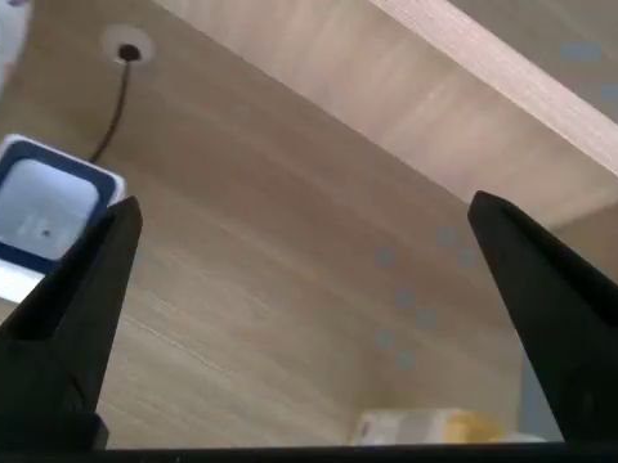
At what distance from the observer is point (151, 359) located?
1.170ft

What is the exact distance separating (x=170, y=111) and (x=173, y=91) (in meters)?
0.028

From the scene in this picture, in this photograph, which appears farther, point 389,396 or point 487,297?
point 487,297

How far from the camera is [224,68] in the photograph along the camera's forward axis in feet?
1.718

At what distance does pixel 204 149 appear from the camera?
0.467 m

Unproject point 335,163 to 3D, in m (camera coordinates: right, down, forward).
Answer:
(0.032, -0.088, 0.547)

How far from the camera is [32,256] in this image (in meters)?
0.294

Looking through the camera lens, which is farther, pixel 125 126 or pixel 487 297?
pixel 487 297

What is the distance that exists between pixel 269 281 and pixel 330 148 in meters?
0.207

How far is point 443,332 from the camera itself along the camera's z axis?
52.4 cm

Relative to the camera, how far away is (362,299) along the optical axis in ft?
1.598

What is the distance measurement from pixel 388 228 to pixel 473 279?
5.46 inches

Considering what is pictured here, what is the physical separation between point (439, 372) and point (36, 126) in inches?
20.02

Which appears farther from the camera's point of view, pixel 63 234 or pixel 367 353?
pixel 367 353

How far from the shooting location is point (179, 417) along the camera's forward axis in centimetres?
35.1

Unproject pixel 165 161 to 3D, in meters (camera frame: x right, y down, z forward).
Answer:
(-0.155, -0.076, 0.439)

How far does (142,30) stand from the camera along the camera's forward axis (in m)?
0.490
